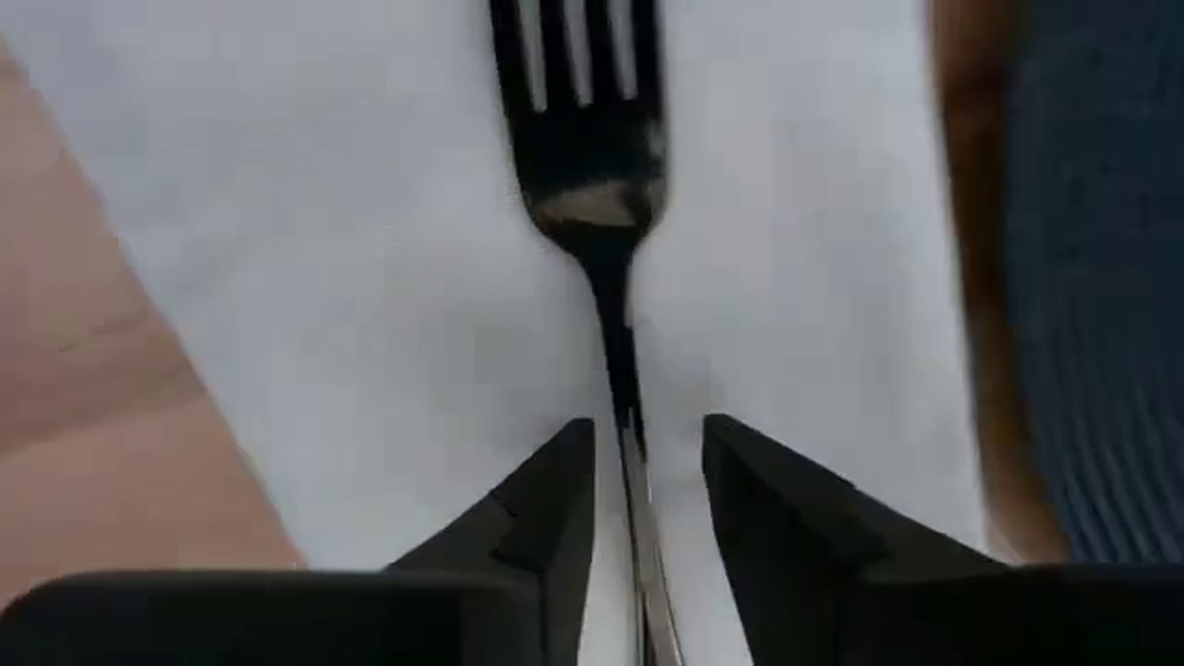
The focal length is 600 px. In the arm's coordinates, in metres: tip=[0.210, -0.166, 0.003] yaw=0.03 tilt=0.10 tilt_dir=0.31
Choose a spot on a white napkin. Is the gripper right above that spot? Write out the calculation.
White napkin: pixel (372, 278)
Spot straight below the gripper: (643, 419)
Gap right in the image ≈ -0.050 m
Gap up in the image ≈ 0.029 m
Image right, in the arm's axes = (cos(yaw), sin(yaw)) = (cos(0.03), sin(0.03)) = (1.000, 0.030)
Image up, in the arm's axes = (-sin(yaw), cos(yaw)) = (-0.030, 1.000)
Move = gap right × image right + gap up × image up = -0.050 × (1.000, 0.030) + 0.029 × (-0.030, 1.000) = (-0.051, 0.028) m
New position = tip + move = (0.210, -0.166) + (-0.051, 0.028) = (0.159, -0.138) m
Distance to move = √((-0.051)² + 0.028²) = 0.058 m
Lined up (within 0.02 m)? 0.058 ≥ 0.02, so no
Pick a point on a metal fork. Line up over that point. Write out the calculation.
Metal fork: pixel (592, 185)
Spot straight below the gripper: (643, 419)
Gap right in the image ≈ -0.010 m
Gap up in the image ≈ 0.045 m
Image right, in the arm's axes = (cos(yaw), sin(yaw)) = (cos(0.03), sin(0.03)) = (1.000, 0.030)
Image up, in the arm's axes = (-sin(yaw), cos(yaw)) = (-0.030, 1.000)
Move = gap right × image right + gap up × image up = -0.010 × (1.000, 0.030) + 0.045 × (-0.030, 1.000) = (-0.011, 0.045) m
New position = tip + move = (0.210, -0.166) + (-0.011, 0.045) = (0.199, -0.121) m
Distance to move = √((-0.011)² + 0.045²) = 0.046 m
Already lined up (within 0.02 m)? 0.046 ≥ 0.02, so no
